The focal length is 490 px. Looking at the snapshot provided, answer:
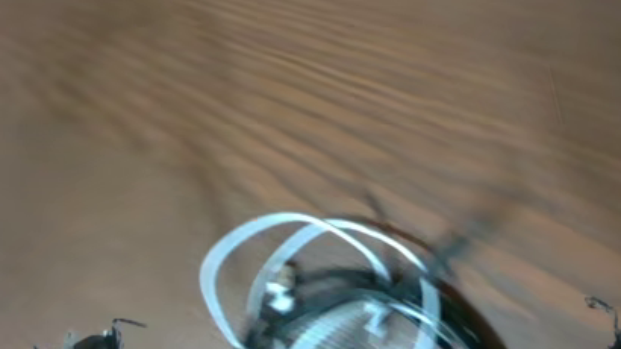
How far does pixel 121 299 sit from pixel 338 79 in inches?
8.19

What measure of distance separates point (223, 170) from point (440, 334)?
0.549ft

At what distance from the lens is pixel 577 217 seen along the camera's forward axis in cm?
22.9

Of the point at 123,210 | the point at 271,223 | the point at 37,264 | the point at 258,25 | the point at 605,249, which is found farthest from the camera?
the point at 37,264

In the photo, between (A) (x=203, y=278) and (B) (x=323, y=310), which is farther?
(A) (x=203, y=278)

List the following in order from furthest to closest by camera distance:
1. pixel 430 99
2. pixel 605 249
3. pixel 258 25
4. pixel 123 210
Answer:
pixel 123 210 → pixel 258 25 → pixel 430 99 → pixel 605 249

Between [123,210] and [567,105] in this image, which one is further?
[123,210]

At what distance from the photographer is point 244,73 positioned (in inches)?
12.92

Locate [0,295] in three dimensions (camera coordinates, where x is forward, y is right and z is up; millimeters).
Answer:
(394, -239, -94)

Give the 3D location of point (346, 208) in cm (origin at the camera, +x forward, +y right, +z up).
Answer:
(28.2, 2.1, -2.0)

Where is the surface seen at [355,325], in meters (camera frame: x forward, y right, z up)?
(0.268, 0.025, -0.084)

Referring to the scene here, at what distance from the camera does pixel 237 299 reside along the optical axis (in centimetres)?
30.3

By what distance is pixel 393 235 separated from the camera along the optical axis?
0.267 meters

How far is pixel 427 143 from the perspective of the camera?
0.878ft

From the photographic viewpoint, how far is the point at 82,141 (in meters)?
0.382

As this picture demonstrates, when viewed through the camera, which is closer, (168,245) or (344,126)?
(344,126)

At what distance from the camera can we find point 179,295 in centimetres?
32.2

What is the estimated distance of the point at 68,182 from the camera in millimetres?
381

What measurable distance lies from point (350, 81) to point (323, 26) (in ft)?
0.137

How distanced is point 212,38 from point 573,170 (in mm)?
242

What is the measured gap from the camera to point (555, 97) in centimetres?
24.3

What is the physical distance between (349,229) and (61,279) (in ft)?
0.746

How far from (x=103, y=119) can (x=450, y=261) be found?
27.1 centimetres
